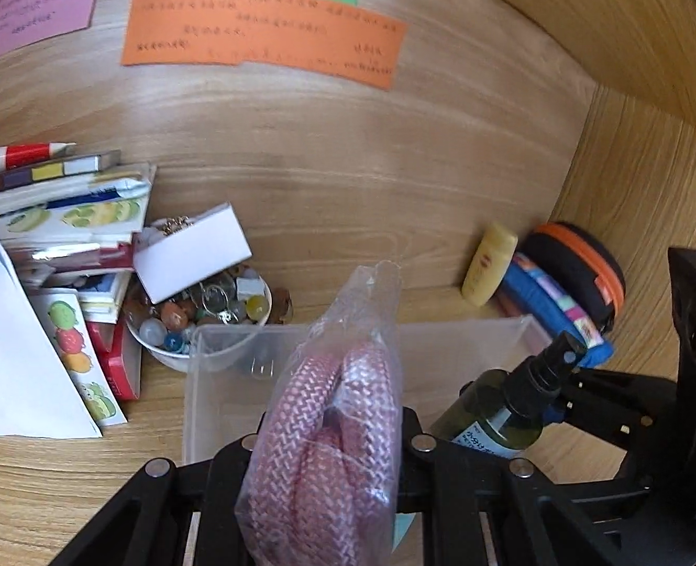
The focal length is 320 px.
the spot at [349, 121] camera distance: 9.4 inches.
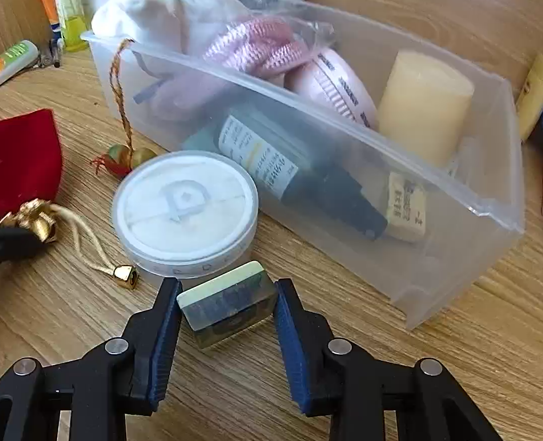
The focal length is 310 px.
the spot at [209, 41] camera distance: 5.1 inches.
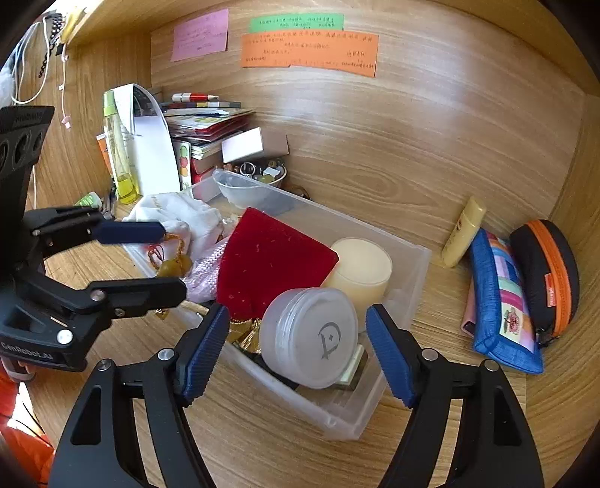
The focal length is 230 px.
the spot at [412, 350] camera distance: 2.9 inches.
